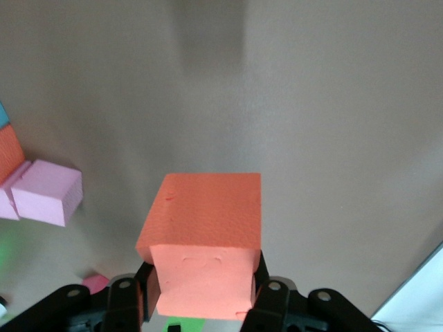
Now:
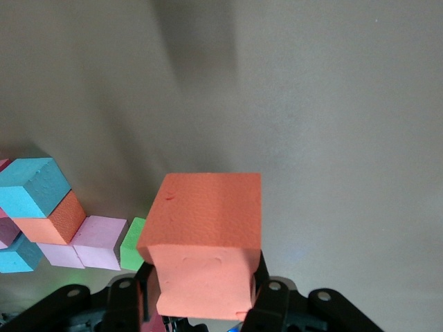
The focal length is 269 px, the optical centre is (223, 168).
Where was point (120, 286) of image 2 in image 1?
on the gripper
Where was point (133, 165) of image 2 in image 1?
[95, 104]
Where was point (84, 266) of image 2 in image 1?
[19, 217]
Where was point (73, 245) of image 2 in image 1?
[9, 188]
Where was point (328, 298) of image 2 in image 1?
on the gripper
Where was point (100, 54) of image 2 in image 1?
out of view
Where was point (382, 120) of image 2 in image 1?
[361, 89]
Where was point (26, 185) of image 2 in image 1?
out of view
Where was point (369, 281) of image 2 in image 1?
[319, 259]
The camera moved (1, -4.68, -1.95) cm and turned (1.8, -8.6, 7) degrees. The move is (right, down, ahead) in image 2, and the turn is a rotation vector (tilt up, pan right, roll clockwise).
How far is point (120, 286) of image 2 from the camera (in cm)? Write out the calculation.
Same point in image 1: it moves with the camera, so can't triangulate
Depth by eye ≈ 11.4 cm
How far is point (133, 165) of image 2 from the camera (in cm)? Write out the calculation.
Same point in image 1: (95, 104)
Lens distortion: small
Without the rotation = (95, 104) rotated by (-1.8, 8.6, -7) degrees = (136, 129)
Disparity in y = 129 − 165 = -36 px
Pixels from centre = 129 − 168 = -39 px
Depth = (focal length × move down − pixels from centre × move ahead) ÷ disparity = (269 × (-4.68) − (-39) × (-1.95)) ÷ (-36) = (-1258.92 − 76.05) ÷ (-36) = -1334.97 ÷ (-36) = 37.1 cm
